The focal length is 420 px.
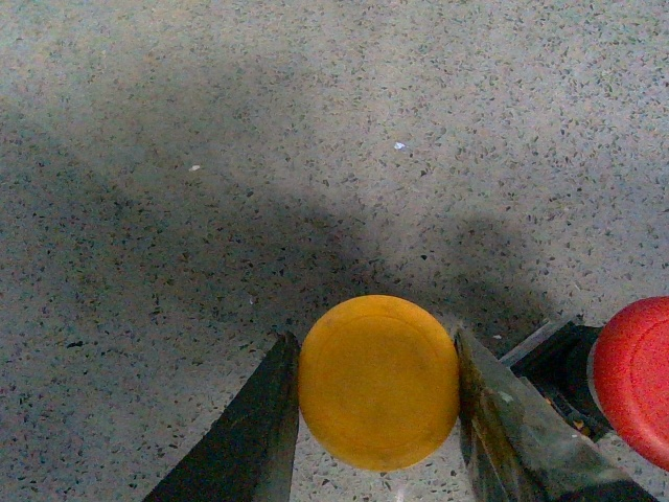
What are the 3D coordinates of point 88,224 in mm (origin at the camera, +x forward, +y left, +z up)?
(192, 114, 15)

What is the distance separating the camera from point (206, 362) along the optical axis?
170 mm

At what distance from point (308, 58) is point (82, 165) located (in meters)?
0.12

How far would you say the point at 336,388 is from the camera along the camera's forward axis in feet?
0.29

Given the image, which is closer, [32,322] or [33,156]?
[32,322]

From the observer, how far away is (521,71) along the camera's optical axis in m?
0.20

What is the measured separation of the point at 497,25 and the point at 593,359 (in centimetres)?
18.8

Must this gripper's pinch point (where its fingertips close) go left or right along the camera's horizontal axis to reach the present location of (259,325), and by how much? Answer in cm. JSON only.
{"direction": "left", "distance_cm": 4.0}

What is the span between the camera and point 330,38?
0.22 meters

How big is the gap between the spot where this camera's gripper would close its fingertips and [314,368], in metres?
0.02

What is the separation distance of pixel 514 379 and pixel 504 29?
20.2 cm

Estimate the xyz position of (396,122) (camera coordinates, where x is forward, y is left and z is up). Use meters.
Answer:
(0.199, -0.030, 0.064)

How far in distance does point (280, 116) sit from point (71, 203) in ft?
0.35

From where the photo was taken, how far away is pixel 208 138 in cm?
20.3

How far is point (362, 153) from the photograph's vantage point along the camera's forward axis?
0.640 feet

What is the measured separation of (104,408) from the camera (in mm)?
166

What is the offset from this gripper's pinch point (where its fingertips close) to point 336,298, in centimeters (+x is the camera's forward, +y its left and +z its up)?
(7.3, 0.8, 0.4)

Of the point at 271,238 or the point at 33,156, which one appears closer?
the point at 271,238

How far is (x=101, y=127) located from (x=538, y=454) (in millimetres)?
228

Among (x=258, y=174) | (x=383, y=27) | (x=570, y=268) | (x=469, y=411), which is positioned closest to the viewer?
(x=469, y=411)

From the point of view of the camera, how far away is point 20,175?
202 mm

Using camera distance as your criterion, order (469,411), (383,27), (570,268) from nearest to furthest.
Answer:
(469,411), (570,268), (383,27)

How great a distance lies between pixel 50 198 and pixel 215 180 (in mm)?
80

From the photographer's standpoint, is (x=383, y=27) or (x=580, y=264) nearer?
(x=580, y=264)

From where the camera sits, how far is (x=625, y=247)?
0.17 meters

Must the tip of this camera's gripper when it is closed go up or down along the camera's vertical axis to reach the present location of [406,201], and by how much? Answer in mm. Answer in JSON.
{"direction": "up", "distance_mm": 46}

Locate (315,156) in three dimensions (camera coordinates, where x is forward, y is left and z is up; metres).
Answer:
(0.196, 0.009, 0.047)
